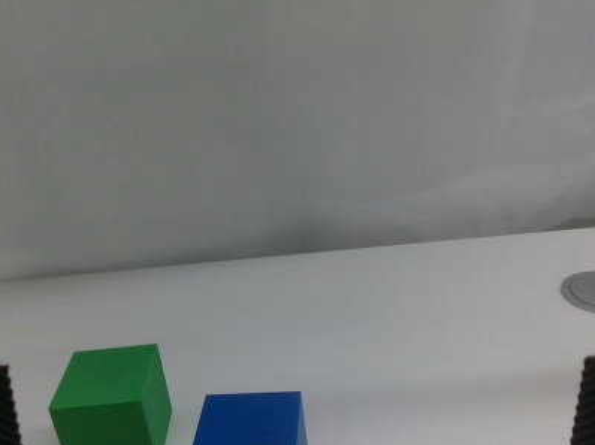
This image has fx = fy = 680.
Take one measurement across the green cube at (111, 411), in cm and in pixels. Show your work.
True span ~ 6.9 cm
Opposite edges: (52, 417), (169, 406)
Span in pixels = sqrt((169 - 52)**2 + (417 - 406)**2) = 118 px
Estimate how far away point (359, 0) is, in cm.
51.1
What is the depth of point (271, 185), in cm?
57.8
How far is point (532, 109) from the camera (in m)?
0.564
